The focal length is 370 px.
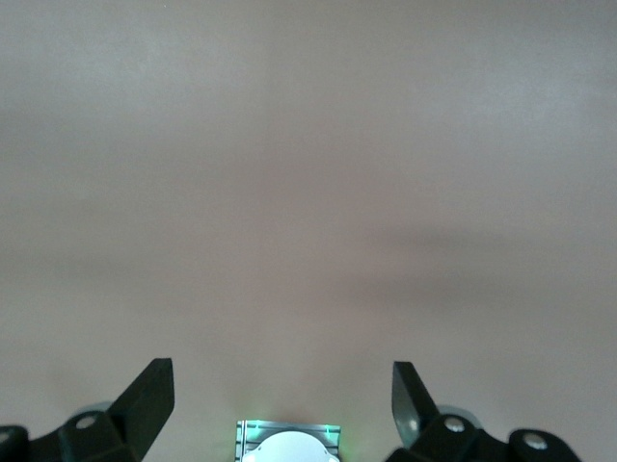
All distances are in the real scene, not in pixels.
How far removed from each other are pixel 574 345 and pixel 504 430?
21.5cm

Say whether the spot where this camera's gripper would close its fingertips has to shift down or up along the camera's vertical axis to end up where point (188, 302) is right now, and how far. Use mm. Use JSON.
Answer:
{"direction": "down", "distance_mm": 59}

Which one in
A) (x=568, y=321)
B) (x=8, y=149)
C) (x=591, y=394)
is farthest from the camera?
(x=591, y=394)

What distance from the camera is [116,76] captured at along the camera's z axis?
1.738ft

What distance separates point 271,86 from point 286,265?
0.278 m

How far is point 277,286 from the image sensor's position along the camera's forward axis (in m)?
0.625

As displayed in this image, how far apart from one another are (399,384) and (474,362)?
2.076 feet

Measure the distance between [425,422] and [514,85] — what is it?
0.581 meters

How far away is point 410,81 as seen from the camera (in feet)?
1.782

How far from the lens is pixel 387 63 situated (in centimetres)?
53.5

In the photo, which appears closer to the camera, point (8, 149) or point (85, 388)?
point (8, 149)

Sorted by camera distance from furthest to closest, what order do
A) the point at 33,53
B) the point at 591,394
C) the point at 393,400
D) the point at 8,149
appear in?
the point at 591,394 > the point at 8,149 > the point at 33,53 > the point at 393,400

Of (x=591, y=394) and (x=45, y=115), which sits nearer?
(x=45, y=115)

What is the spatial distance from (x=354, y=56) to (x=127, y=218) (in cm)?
42.4

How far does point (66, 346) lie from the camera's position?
0.645 m

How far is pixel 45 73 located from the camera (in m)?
0.526

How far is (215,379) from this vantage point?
67.2 centimetres

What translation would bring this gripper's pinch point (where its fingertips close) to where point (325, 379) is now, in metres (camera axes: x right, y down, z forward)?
(0.037, 0.209, 0.515)

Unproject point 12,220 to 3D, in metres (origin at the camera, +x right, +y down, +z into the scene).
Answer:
(-0.471, -0.018, 0.582)

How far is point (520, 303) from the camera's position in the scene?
25.49 inches

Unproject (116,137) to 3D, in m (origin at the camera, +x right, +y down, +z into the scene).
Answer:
(-0.291, -0.143, 0.553)

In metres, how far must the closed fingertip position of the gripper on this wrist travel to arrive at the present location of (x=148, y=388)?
0.058

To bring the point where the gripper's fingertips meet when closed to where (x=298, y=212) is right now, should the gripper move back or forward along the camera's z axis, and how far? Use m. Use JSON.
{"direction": "forward", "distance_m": 0.428}

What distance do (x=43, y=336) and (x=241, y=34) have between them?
0.597 m

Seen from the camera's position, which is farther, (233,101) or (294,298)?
(294,298)

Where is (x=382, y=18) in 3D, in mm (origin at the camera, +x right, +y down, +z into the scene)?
(100, -300, 519)

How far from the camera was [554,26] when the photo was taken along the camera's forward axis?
52.8 centimetres
